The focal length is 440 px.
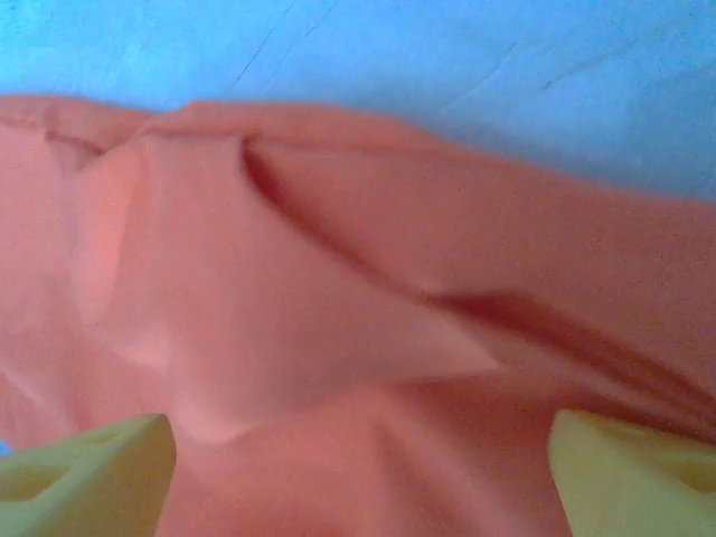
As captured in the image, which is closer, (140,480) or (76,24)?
(140,480)

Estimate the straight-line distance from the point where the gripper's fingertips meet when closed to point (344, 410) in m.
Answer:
0.044

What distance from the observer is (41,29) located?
0.694ft

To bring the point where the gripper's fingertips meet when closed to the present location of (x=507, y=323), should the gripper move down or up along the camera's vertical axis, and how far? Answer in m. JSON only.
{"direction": "up", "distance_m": 0.022}

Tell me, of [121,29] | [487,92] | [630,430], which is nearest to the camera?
[630,430]

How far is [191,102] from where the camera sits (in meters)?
0.156

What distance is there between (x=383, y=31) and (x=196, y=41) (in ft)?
0.252

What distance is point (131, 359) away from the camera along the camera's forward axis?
0.666ft

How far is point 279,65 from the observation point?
0.134 metres

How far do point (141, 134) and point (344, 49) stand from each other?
0.311ft

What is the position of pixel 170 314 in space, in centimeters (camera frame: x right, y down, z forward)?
(-7.2, 1.8, 17.2)

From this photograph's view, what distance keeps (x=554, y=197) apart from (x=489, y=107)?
2.6 cm

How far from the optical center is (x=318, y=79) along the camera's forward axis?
0.416 feet

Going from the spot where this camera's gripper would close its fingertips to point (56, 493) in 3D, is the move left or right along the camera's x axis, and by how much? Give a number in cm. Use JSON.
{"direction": "left", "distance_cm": 4.4}

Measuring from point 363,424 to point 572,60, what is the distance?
108mm

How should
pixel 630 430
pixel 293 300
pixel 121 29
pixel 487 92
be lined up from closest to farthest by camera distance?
pixel 630 430 < pixel 487 92 < pixel 293 300 < pixel 121 29

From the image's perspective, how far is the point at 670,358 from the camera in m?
0.089

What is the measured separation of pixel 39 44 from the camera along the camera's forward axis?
0.217 metres

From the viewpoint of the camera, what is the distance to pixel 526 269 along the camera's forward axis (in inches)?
3.96

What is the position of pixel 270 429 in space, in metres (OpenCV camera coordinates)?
(-0.029, 0.056, 0.155)

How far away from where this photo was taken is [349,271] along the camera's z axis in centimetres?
12.4

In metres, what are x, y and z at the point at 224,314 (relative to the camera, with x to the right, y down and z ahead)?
(-0.045, 0.016, 0.154)

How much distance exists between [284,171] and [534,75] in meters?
0.071

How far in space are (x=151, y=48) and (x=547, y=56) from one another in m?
0.146

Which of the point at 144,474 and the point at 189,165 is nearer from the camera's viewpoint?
the point at 144,474

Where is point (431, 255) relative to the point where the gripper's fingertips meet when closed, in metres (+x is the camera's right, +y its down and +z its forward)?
(0.018, -0.039, 0.019)

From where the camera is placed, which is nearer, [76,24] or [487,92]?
[487,92]
